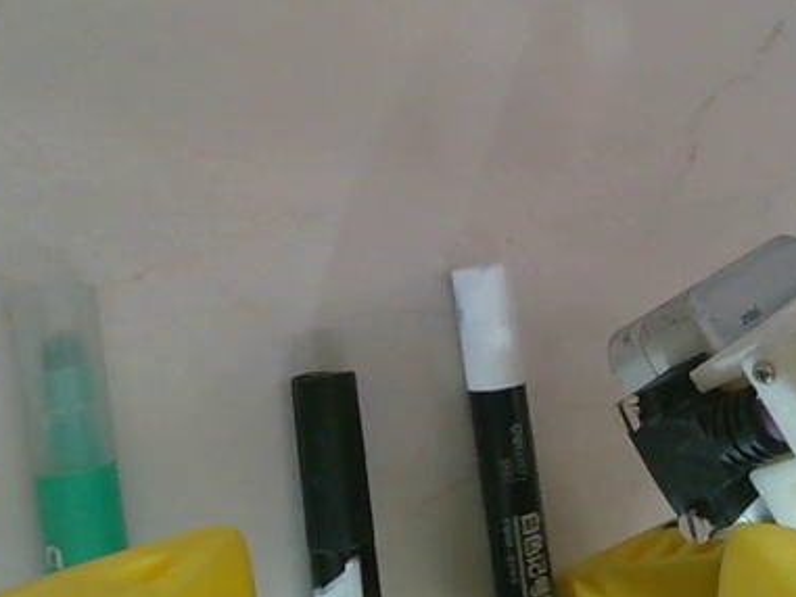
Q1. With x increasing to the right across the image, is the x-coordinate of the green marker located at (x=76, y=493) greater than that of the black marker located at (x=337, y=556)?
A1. no

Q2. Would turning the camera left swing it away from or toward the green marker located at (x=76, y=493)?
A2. toward

